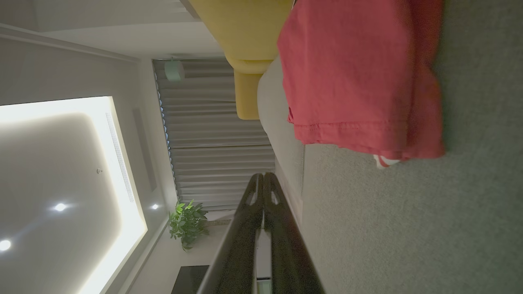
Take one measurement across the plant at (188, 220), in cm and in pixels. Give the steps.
Physical size ≈ 72.2 cm
Edge pixels: (170, 236), (202, 210)
Size in the image = √((202 − 170)² + (236 − 210)²) = 41 px
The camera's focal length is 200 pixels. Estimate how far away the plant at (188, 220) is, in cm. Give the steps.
Depth = focal length × physical size / size in the image = 200 × 72.2 / 41 = 352.2 cm
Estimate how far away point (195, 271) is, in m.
2.853
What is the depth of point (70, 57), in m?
2.051
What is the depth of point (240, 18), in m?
0.569
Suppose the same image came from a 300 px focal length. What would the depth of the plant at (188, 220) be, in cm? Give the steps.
Depth = focal length × physical size / size in the image = 300 × 72.2 / 41 = 528.3 cm
